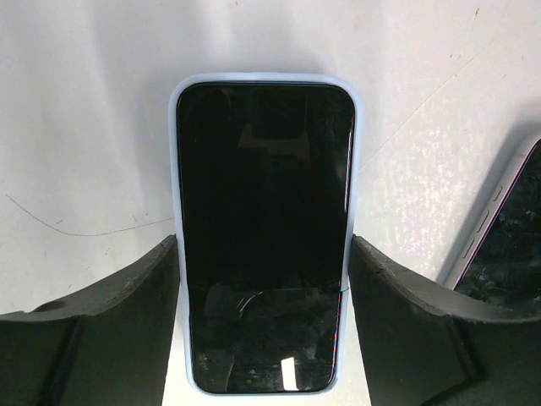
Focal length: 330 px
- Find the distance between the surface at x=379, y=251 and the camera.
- about 120 millimeters
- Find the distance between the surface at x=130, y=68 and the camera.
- about 145 millimeters
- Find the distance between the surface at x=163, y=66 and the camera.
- about 143 millimeters
